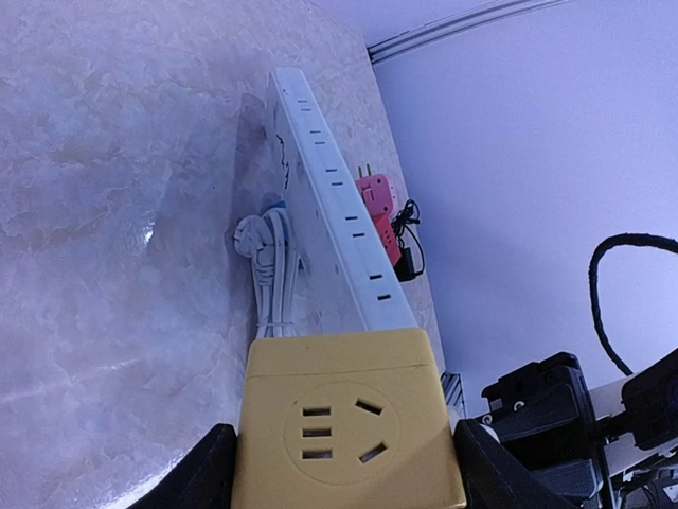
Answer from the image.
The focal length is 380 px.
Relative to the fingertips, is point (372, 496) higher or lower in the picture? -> Point (372, 496) is lower in the picture.
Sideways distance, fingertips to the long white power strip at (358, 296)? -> That's 0.007 m to the right.
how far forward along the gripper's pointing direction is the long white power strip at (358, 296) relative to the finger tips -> 0.071 m ahead.
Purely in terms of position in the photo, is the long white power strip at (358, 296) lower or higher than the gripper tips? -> The long white power strip at (358, 296) is higher in the photo.
